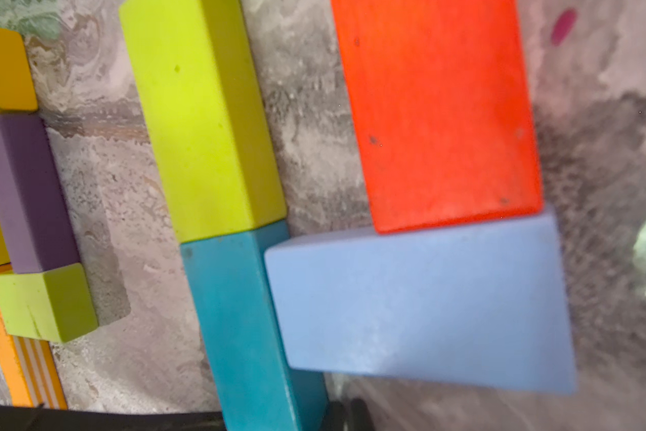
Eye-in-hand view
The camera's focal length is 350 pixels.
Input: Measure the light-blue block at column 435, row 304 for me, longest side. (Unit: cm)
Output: Approximately 5.9 centimeters.
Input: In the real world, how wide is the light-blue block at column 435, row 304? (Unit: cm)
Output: Maybe 2.8 centimeters.
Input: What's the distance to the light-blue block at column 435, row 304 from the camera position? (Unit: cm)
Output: Somewhere near 6.4 centimeters.
